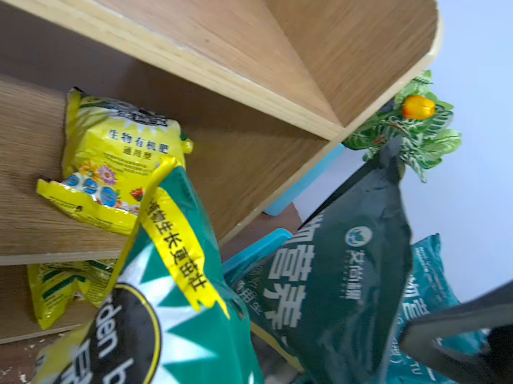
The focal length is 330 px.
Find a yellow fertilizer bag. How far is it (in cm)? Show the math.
Pixel: (119, 140)
Edges: (93, 225), (135, 107)
Size in the image = sqrt((135 - 93)^2 + (225 - 107)^2) = 125 px
Actual size ≈ 9.9 cm
Distance from the camera = focal length * actual size / size in the image = 330 * 9.9 / 125 = 26.1 cm
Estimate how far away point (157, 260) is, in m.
0.079
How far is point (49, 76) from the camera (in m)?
0.290
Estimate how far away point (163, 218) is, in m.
0.085
